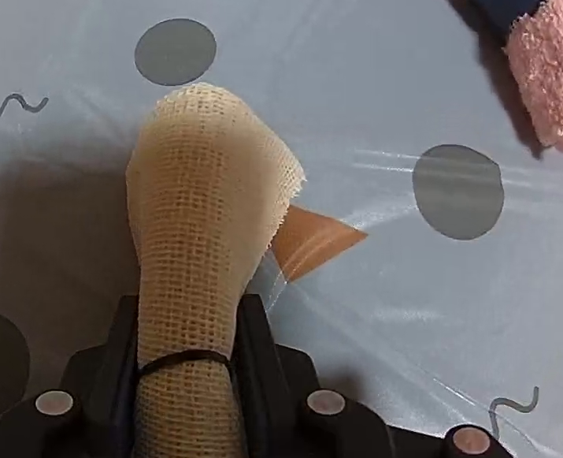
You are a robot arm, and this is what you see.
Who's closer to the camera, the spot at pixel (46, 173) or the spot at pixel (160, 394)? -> spot at pixel (160, 394)
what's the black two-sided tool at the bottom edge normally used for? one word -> Gripping
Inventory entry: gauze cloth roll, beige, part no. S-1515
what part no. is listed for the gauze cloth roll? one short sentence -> The listed part number is S-1515.
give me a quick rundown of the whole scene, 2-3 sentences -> A beige, open-weave cloth bundle with a thin black band around it sits between black gripper jaws at the bottom of the view. Below it is a shiny grey surface printed with darker round spots, squiggles and an orange-brown triangle. A fuzzy pink item next to something dark navy is partly visible in the top right corner.
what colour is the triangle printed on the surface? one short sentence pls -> The triangle is orange-brown.
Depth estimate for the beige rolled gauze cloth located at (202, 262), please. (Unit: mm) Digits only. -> 89
